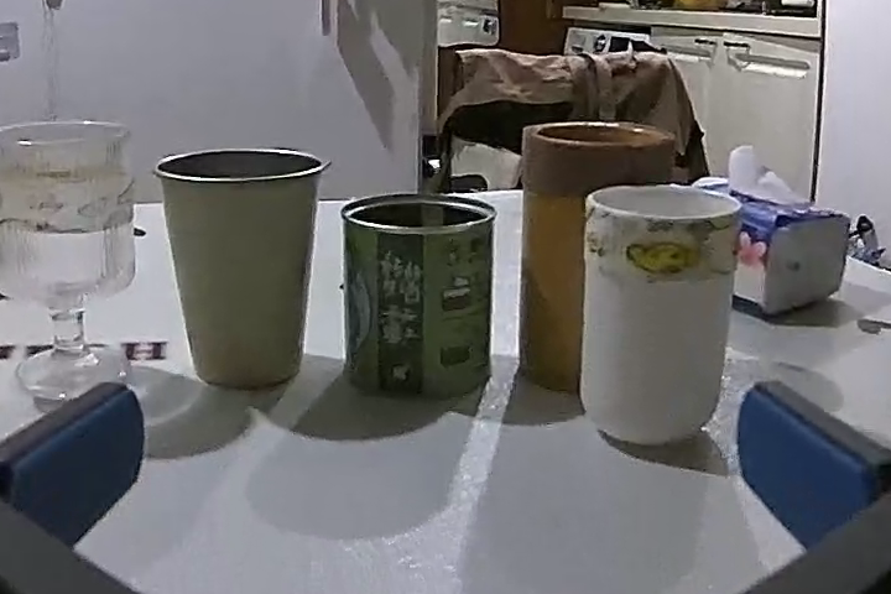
**In a left-right mirrored copy of the photo, which side of the tall brown cup near [568, 160] is the grey cup near [245, 204] on, right or left?
(a) right
(b) left**
a

**Putting the green can near [417, 255] and the tall brown cup near [568, 160] in a lunchbox without changing their sideways order in the image, on which side does the tall brown cup near [568, 160] end up: left or right?
(a) right
(b) left**
a

**Reading the image from right to left, which do you come to first, the grey cup near [245, 204] or the green can near [417, 255]?
(a) the green can
(b) the grey cup**
a

